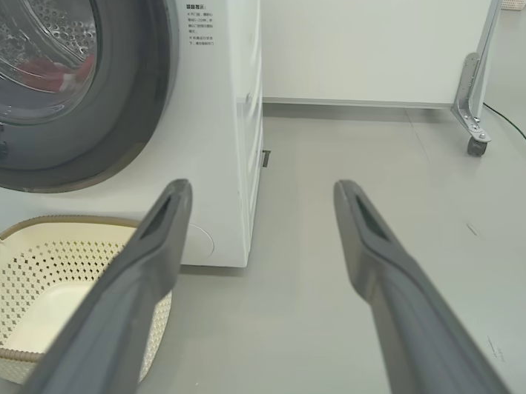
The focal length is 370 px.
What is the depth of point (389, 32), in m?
0.93
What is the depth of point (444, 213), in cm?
75.1
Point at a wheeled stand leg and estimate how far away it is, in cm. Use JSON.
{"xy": [481, 138], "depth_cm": 90.1}
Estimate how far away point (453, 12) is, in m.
0.88
